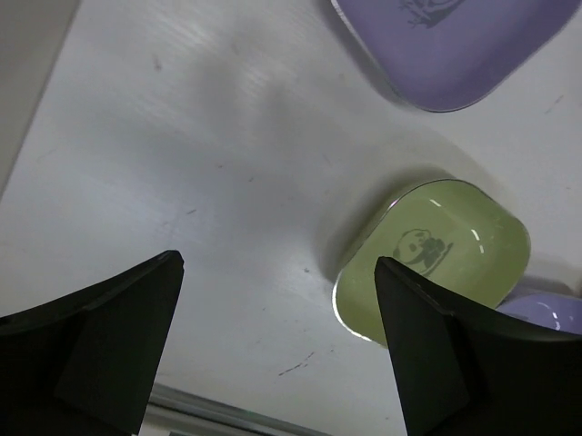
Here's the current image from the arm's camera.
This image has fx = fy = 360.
Operator: How far back is the point at column 200, row 300 relative to the point at column 470, row 54, as seen by the camera?
Robot: ~4.4 cm.
Operator: Verify: the point at column 75, row 264 has smaller depth from the camera than the point at column 397, row 314. (Y/N)
Robot: N.
Operator: Along the viewing direction, how far away is the point at column 270, row 421?
Robot: ~35.8 cm.
Operator: Which one is deeper in the image, the point at column 38, row 403 or the point at column 239, row 40?
Robot: The point at column 239, row 40.
Operator: need distance the point at column 270, row 421 to the point at column 200, row 300
Robot: ~16.4 cm.
